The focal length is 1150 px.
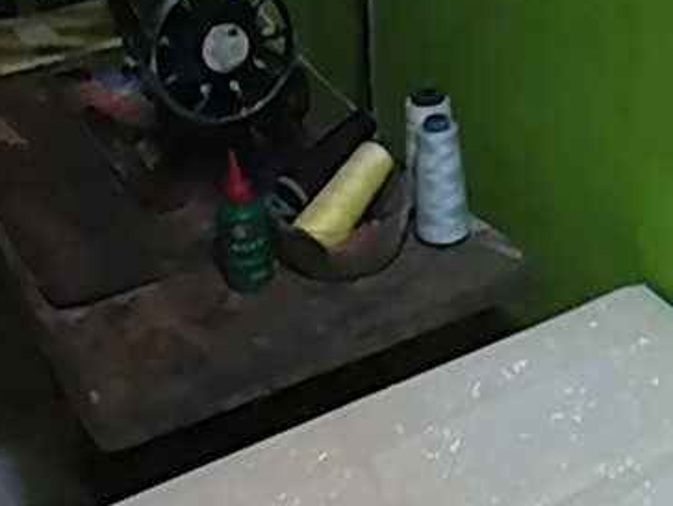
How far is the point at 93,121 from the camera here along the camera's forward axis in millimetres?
1155

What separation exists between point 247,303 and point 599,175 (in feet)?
0.991

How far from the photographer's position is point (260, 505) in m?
0.737

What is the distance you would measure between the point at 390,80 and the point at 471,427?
1.464 ft

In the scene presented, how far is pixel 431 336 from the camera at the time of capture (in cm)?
91.7

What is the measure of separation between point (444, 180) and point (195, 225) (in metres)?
0.227

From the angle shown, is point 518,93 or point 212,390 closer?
point 212,390

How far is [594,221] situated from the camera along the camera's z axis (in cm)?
92.3

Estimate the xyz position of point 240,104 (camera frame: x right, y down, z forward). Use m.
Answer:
(-0.084, -0.130, 1.000)

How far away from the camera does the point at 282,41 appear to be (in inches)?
39.04

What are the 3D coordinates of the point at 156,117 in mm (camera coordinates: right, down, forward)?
(-165, -124, 1051)

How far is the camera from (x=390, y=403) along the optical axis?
0.801 m

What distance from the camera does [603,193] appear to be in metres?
0.907

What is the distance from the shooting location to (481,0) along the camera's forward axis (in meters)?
0.963

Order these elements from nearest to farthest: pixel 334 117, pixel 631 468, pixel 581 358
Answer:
pixel 631 468, pixel 581 358, pixel 334 117

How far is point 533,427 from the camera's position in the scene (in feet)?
2.520

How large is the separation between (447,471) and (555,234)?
0.297 metres

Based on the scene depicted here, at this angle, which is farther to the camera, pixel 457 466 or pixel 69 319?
pixel 69 319

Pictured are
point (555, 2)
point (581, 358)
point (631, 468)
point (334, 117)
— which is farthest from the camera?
point (334, 117)

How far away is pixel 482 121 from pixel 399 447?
38.4 cm

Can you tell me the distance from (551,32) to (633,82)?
104 mm

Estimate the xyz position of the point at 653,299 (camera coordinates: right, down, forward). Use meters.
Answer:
(0.241, 0.035, 0.874)
